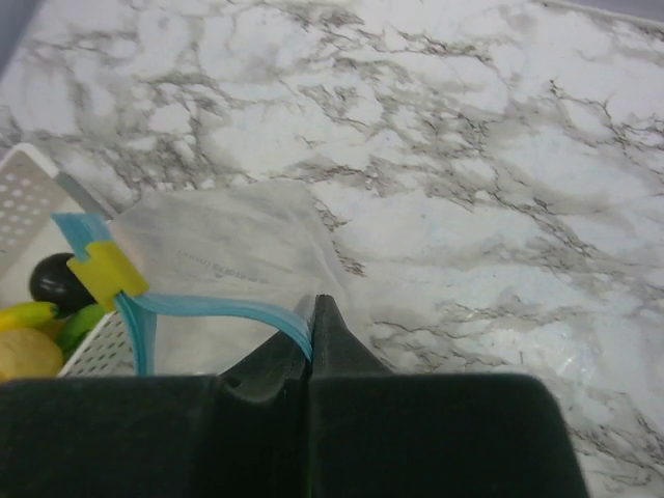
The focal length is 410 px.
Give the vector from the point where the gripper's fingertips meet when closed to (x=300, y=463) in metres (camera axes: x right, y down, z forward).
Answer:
(0.001, 0.014, -0.084)

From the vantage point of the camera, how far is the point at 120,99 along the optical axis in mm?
493

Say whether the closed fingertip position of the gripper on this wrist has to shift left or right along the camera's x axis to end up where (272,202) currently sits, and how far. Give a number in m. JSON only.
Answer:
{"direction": "left", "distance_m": 0.060}

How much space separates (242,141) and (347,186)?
0.13 meters

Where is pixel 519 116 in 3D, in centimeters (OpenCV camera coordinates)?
(18.1, -13.1, 39.5)

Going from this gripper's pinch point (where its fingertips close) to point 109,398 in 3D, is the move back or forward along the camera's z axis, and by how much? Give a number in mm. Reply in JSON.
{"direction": "back", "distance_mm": 116}

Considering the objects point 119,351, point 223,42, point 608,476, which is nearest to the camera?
point 608,476

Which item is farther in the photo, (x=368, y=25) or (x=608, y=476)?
(x=368, y=25)

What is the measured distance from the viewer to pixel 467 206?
1.285ft

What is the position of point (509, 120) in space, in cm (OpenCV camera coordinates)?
(17.2, -12.8, 39.6)

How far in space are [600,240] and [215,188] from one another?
0.39 meters

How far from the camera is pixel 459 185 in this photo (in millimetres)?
396

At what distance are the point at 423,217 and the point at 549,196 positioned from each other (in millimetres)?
117

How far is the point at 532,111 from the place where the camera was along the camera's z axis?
0.39 m

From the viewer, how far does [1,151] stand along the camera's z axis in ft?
1.70

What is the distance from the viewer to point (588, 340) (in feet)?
1.16

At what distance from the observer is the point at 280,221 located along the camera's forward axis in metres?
0.43

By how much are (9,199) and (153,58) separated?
0.23 m

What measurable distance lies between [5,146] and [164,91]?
0.753 feet

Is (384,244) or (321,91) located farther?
(321,91)

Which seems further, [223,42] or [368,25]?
[223,42]

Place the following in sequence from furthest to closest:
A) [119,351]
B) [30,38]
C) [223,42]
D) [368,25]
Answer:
[30,38]
[223,42]
[368,25]
[119,351]

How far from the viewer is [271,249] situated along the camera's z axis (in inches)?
16.77

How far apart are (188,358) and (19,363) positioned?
0.466 feet

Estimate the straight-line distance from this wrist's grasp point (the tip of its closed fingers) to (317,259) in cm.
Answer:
26.3

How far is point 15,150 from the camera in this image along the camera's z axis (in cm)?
40.2

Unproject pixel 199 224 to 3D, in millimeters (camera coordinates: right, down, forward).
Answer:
(-148, -29, 445)
